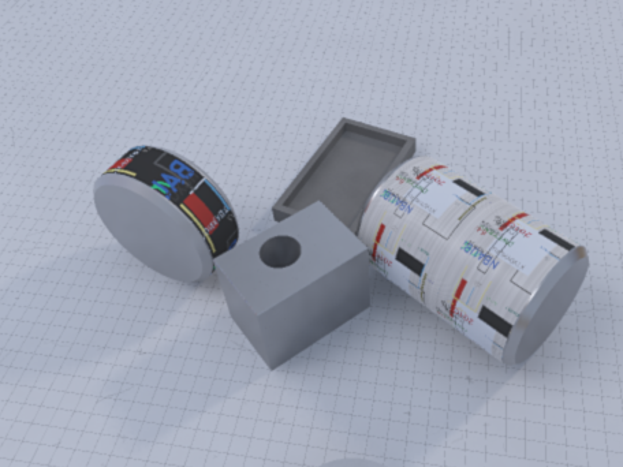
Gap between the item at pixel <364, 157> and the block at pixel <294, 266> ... 0.6 in
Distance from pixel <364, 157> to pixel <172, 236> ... 6.4 in
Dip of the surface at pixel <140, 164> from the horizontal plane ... 6 deg
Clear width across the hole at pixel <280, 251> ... 0.9 in
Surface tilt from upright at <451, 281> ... 30 deg
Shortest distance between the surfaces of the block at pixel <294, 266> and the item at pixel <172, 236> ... 0.5 in
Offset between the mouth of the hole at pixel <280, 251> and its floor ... 1.0 in
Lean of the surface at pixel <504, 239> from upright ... 82 deg
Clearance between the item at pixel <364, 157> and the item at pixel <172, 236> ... 1.5 in
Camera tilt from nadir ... 41 deg
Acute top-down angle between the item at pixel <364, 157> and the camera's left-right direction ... 61 deg
